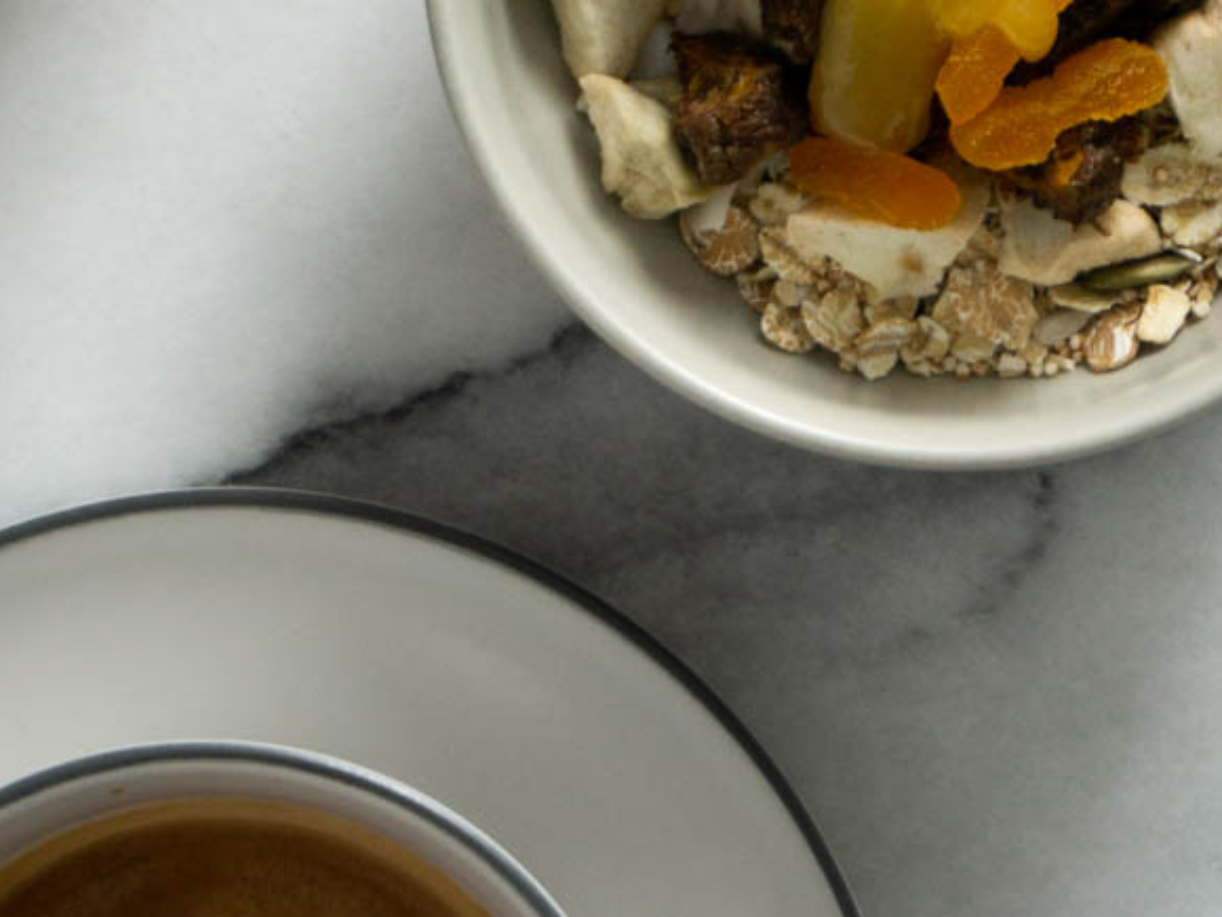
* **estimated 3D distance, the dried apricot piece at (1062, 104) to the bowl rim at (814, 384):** 4.2 cm
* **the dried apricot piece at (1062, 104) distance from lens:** 45.2 cm
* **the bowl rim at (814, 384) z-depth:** 46.1 cm
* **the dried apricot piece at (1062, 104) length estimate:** 2.4 cm
